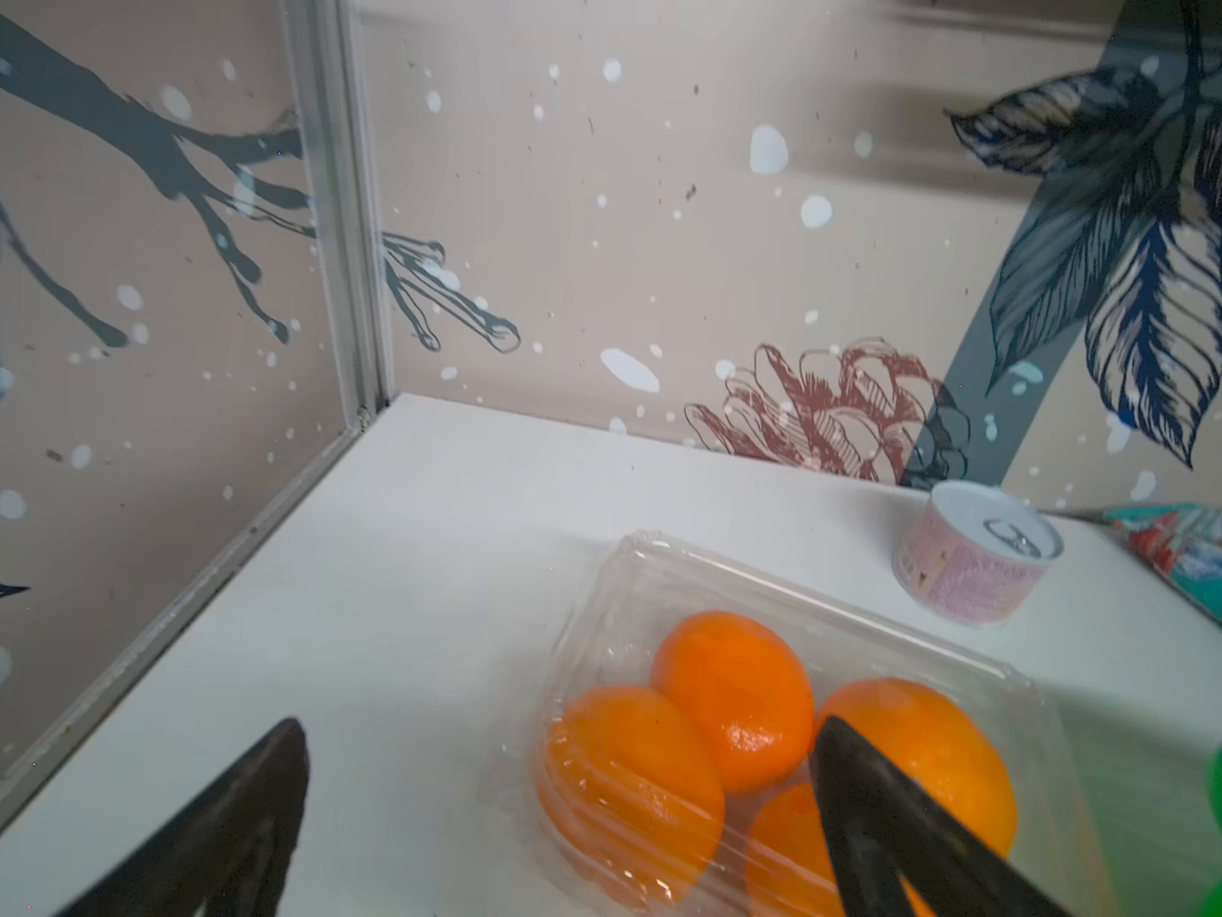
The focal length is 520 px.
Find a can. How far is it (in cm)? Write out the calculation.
Pixel: (980, 545)
Opposite edges: (942, 615), (1011, 496)
Apparent size = √((1011 − 942)² + (615 − 496)²) = 138 px
Real size ≈ 9.3 cm
Distance = focal length × real size ÷ apparent size = 520 × 9.3 ÷ 138 = 35.0 cm
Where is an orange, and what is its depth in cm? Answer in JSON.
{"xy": [730, 673], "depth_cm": 23.2}
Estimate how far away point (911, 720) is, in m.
0.211
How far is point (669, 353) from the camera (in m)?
0.497
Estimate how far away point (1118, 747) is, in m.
0.289
